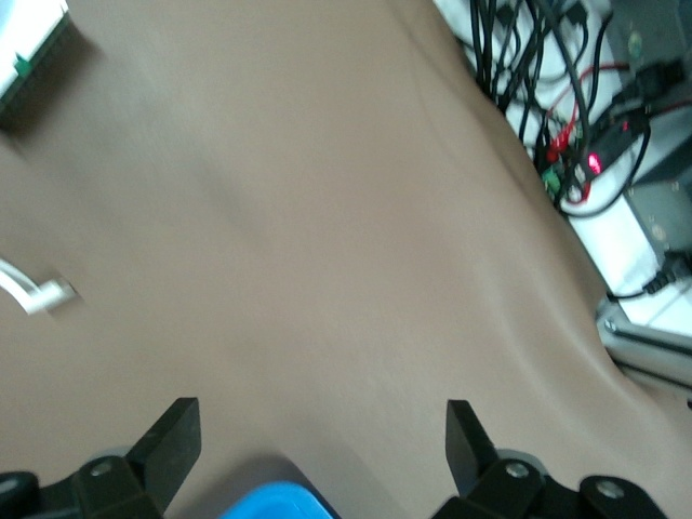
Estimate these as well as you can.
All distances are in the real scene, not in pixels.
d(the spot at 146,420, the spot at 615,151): 18.3 inches
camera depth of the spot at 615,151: 14.9 inches
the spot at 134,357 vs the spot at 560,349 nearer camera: the spot at 134,357
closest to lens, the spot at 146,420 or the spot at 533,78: the spot at 146,420
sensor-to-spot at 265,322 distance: 13.6 inches
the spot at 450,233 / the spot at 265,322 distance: 7.1 inches
